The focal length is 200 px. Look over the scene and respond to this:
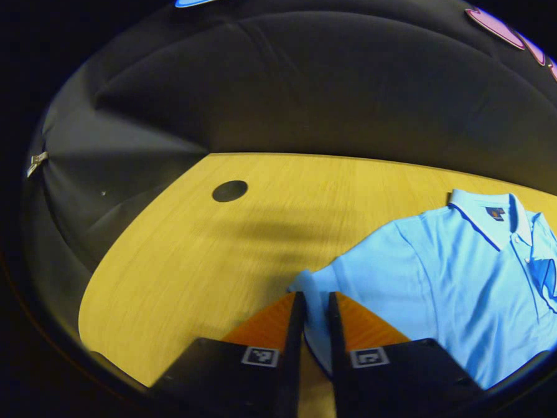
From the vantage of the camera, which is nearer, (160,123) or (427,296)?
(427,296)

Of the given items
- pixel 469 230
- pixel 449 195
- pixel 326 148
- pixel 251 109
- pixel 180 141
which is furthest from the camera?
pixel 180 141

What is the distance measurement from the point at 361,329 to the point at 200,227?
7.64 inches

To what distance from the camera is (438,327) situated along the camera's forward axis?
0.09m

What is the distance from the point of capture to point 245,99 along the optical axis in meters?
0.25

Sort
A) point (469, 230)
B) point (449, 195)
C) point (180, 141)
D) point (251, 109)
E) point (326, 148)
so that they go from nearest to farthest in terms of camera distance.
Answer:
point (469, 230)
point (449, 195)
point (251, 109)
point (326, 148)
point (180, 141)

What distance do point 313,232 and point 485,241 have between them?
0.671 feet

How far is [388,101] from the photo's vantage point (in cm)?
19.5

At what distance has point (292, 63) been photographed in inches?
7.24

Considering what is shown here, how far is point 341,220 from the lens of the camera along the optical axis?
7.68 inches

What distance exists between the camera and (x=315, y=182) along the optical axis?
25.5 cm

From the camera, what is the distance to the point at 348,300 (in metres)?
0.12

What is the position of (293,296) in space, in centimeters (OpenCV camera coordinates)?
(0.8, 7.1, 13.1)

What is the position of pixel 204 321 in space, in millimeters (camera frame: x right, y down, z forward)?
(-65, 100, 128)

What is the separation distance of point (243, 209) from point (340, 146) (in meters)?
0.19

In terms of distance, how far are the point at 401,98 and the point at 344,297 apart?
0.874 ft

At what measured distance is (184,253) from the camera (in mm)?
185

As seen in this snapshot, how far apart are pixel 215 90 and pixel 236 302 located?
0.30m

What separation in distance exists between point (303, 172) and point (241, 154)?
15.3 centimetres

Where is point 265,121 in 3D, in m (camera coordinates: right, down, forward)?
(-0.026, -0.152, 0.282)

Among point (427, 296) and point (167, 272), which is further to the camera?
point (167, 272)

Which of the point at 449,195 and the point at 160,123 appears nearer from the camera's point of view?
the point at 449,195

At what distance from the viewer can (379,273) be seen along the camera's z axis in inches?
5.81
